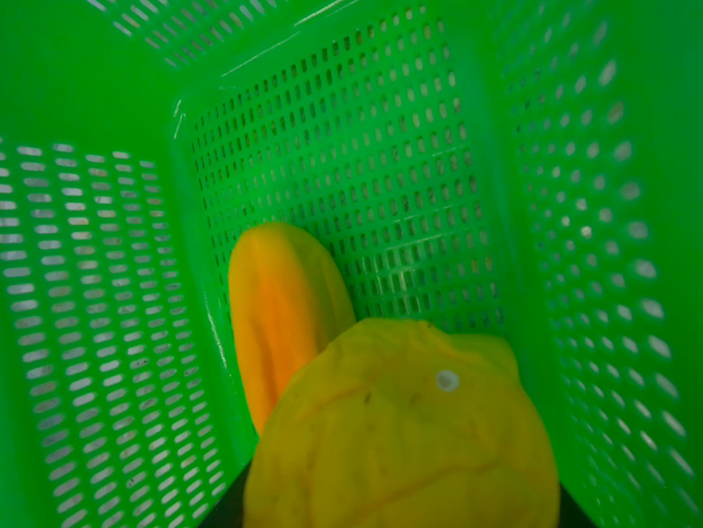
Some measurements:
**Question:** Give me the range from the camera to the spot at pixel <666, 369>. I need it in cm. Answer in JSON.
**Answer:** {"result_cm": 5.7}

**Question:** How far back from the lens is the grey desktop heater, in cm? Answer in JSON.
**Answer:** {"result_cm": null}

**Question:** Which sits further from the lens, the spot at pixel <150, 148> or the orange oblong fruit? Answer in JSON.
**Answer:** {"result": "spot at pixel <150, 148>"}

